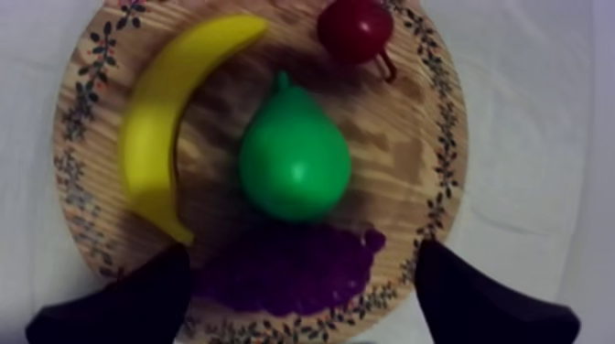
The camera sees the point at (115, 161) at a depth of 18.8 cm.
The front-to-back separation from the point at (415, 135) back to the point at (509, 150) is 4.4 cm.
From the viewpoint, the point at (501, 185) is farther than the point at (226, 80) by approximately 9.4 cm.
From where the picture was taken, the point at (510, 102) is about 30.1 cm away.
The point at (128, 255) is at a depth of 19.5 cm.
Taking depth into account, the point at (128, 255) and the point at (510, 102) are 34.2 cm apart.
